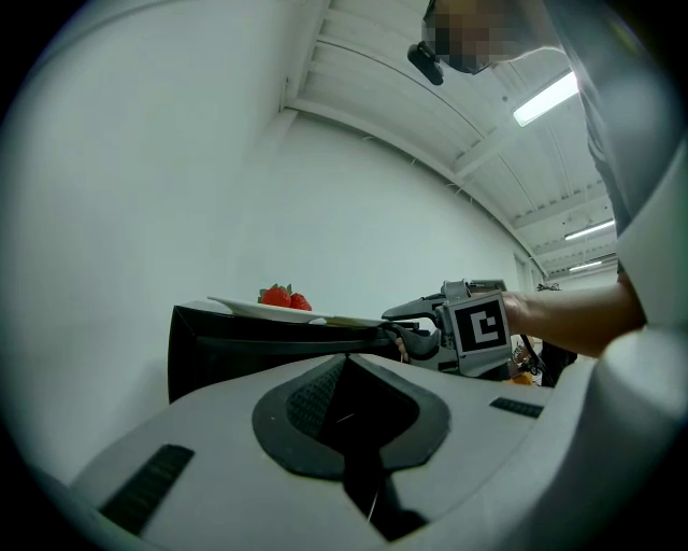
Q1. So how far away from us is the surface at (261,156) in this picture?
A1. 35.3 inches

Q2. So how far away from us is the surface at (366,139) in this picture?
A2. 51.8 inches

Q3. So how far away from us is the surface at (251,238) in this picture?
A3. 33.0 inches

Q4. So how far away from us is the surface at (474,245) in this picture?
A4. 61.7 inches

